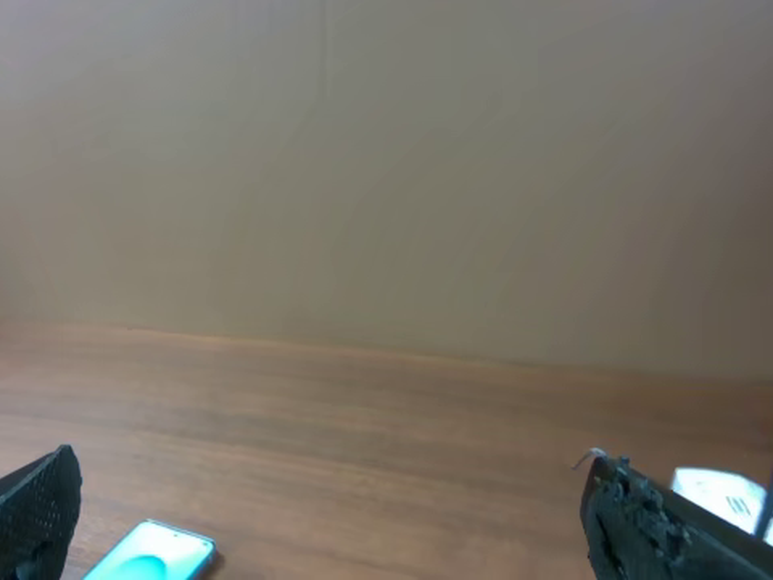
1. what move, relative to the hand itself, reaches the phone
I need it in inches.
4.6 inches to the left / 9.4 inches down / 6.9 inches forward
